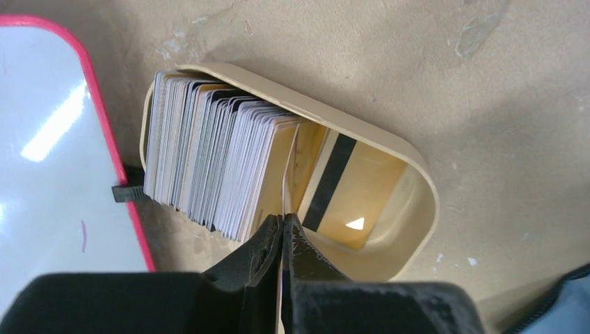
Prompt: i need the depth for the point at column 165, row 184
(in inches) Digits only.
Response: 7

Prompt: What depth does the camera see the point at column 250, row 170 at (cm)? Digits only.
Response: 17

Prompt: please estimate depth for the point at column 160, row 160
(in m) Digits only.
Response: 0.18

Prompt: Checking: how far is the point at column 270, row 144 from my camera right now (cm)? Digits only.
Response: 16

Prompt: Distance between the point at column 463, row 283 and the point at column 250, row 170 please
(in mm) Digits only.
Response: 182

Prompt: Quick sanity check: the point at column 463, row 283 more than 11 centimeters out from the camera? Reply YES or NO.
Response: YES

